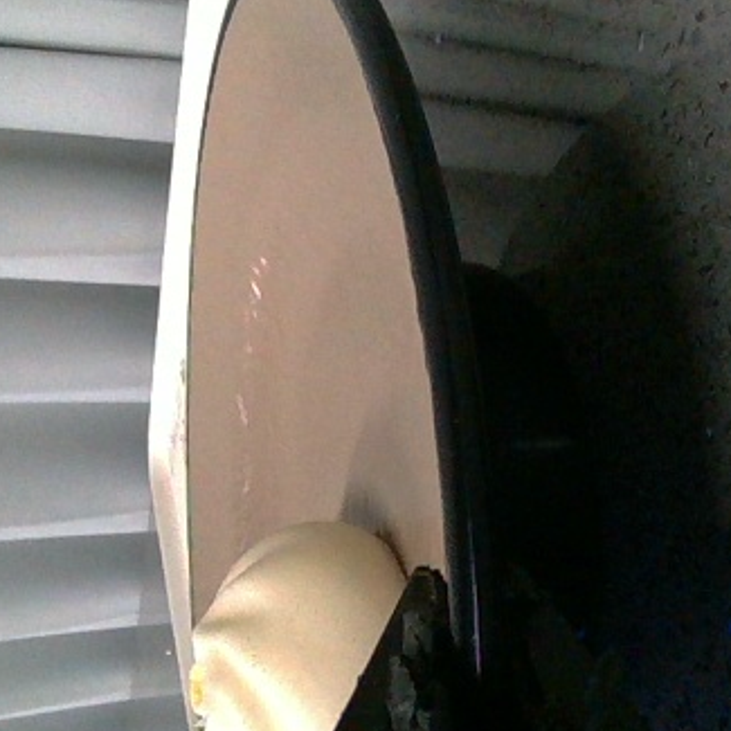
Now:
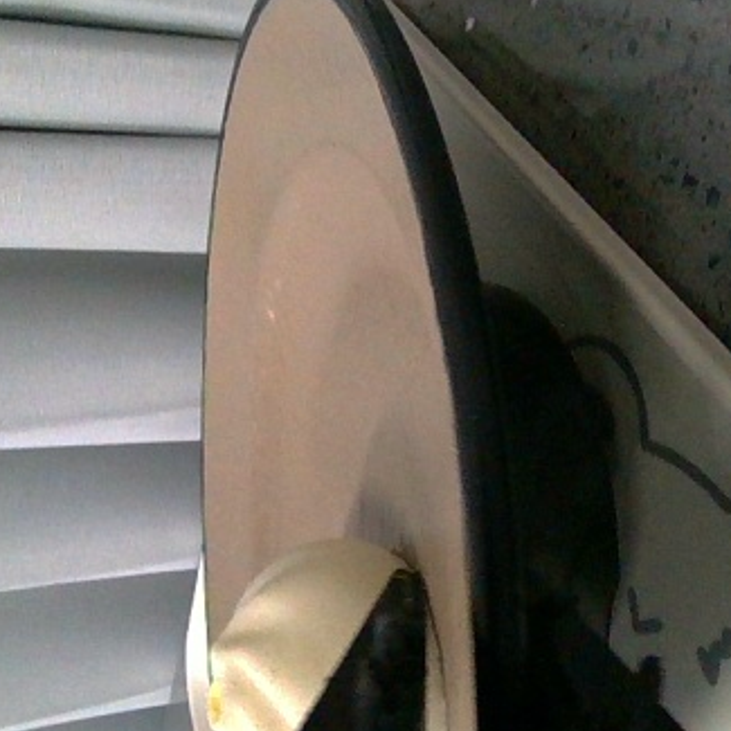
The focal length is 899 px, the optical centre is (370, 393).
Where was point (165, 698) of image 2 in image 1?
[144, 523]
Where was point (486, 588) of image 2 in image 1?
on the gripper
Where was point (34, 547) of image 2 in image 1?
[36, 366]
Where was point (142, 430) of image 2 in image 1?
[110, 271]
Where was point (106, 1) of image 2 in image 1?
out of view
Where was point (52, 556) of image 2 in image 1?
[49, 374]
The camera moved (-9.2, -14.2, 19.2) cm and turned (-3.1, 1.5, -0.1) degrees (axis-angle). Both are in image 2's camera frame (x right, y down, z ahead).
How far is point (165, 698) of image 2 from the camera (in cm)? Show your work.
Match in image 1: (144, 523)
Lens distortion: small
Corrected for the turn = (144, 523) rotated by (3.1, -1.5, 0.1) degrees = (120, 474)
Parallax in y = 474 − 698 = -224 px
Pixels from centre = 474 − 393 = 81 px
Depth = (focal length × move down − pixels from centre × move ahead) / parallax = (899 × (-14.2) − 81 × 19.2) / (-224) = (-12765.8 − 1555.2) / (-224) = -14321 / (-224) = 63.9 cm
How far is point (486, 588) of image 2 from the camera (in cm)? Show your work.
Match in image 1: it moves with the camera, so can't triangulate
Depth ≈ 7.9 cm
